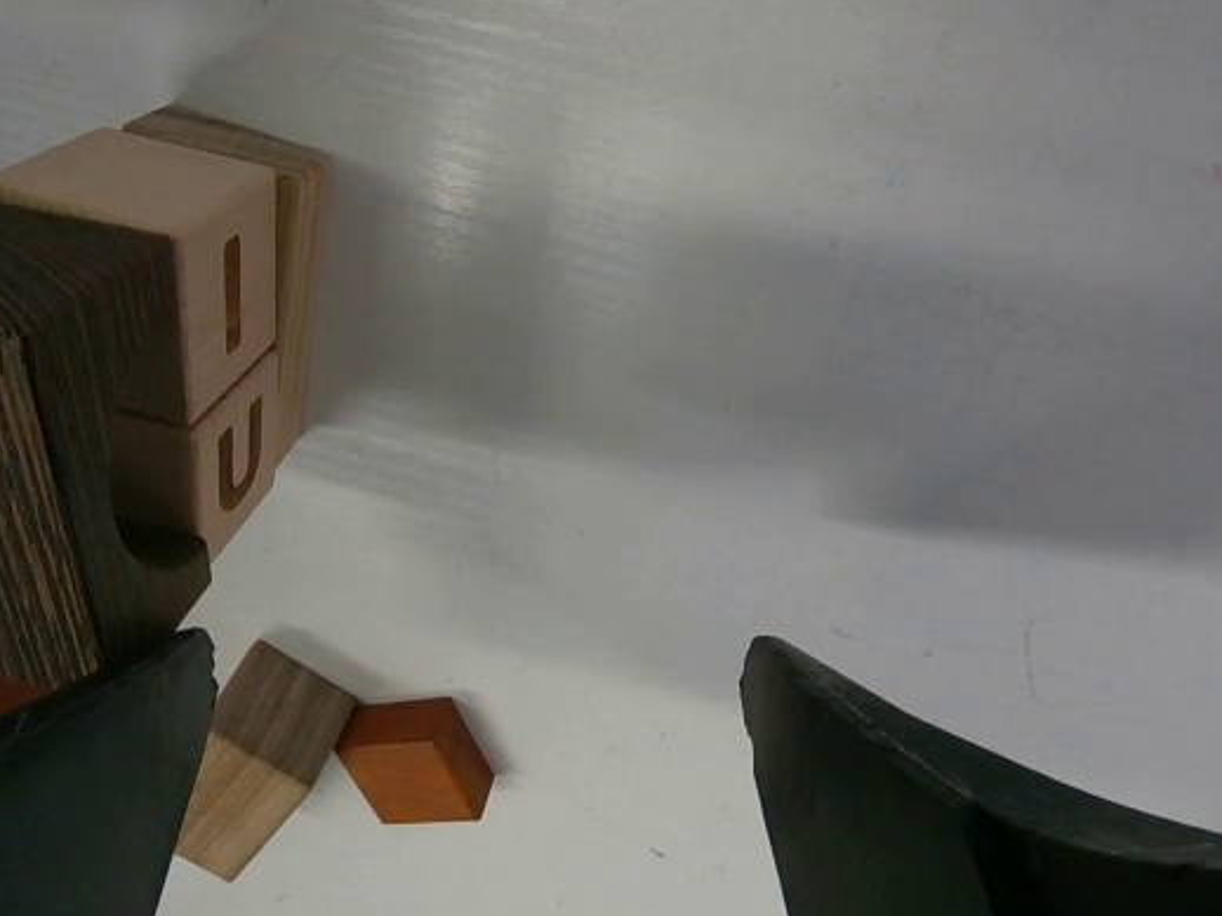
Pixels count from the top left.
Compared with the tan block @ (203, 201), does the brown wooden block @ (413, 757) have more room between it and the photo's bottom edge?
=> no
Coming at the brown wooden block @ (413, 757) from the side opposite the tan block @ (203, 201): is that the left or right in the camera image?
=> right
Putting the brown wooden block @ (413, 757) into the spot the tan block @ (203, 201) currently occupies means moving it which way in the image, right or left?
=> left
